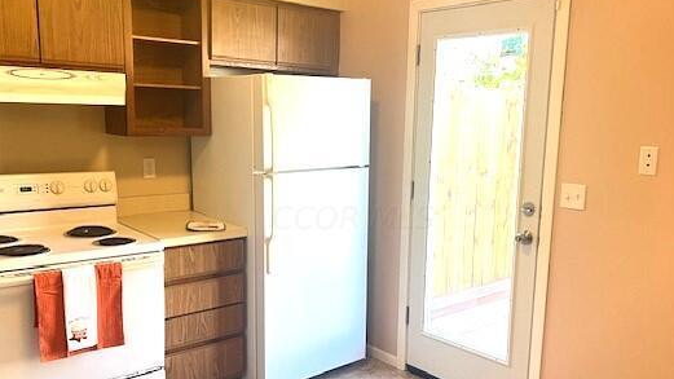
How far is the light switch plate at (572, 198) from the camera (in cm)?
259.4
